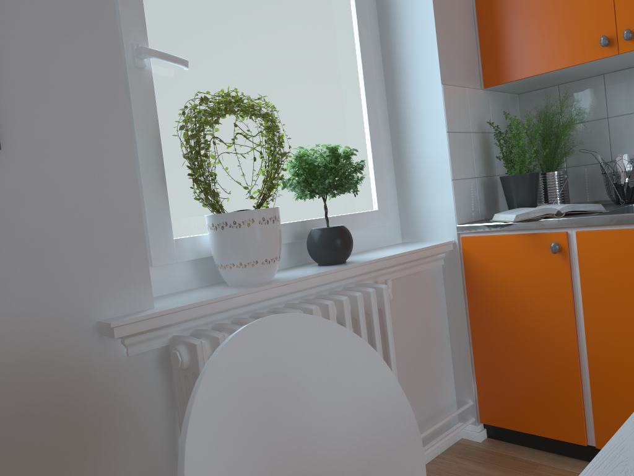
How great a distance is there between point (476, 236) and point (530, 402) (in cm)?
64

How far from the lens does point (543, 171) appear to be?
236cm

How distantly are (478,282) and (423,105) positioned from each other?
733 millimetres

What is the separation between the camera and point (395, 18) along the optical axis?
2244 millimetres

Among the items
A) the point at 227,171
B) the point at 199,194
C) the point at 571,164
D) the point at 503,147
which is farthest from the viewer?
the point at 571,164

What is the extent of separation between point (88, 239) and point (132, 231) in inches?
4.2

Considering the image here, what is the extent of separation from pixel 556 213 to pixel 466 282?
418mm

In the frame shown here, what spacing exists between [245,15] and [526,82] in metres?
1.25

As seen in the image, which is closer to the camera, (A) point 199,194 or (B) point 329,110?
(A) point 199,194

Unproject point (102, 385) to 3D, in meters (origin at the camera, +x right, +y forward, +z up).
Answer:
(-0.45, 1.24, -0.34)

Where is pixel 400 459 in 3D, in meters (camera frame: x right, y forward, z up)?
(0.14, 0.78, -0.32)

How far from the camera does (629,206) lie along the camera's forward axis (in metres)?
2.13

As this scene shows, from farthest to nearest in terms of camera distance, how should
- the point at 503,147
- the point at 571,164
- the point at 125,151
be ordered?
the point at 571,164
the point at 503,147
the point at 125,151

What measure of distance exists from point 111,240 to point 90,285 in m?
0.11

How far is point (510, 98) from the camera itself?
2.53m

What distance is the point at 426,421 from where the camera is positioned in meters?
2.09

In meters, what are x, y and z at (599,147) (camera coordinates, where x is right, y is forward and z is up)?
(1.29, 2.37, 0.36)

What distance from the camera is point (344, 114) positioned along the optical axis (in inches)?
83.1

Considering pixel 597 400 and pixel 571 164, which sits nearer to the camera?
pixel 597 400

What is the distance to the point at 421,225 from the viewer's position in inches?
89.3

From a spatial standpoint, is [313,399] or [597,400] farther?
[597,400]

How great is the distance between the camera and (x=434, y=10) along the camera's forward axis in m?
2.13

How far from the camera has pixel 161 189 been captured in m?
1.54
